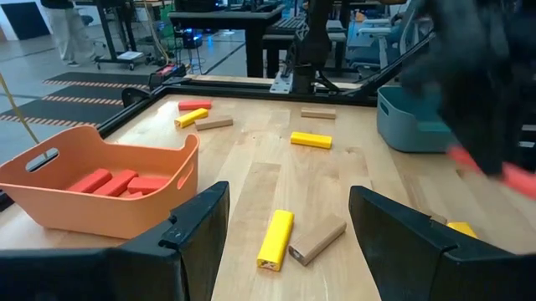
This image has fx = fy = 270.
Prompt: Would telling the robot to swing its gripper rightward in the camera frame send it toward it or away from it, with respect to the tan block at pixel (317, 239)? Return JSON.
Response: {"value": "toward it"}

Prompt: Viewing the camera frame through a mirror by mistake, on which side of the gripper would the tan block at pixel (317, 239) seem to be, left or right? Return JSON.
Response: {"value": "left"}

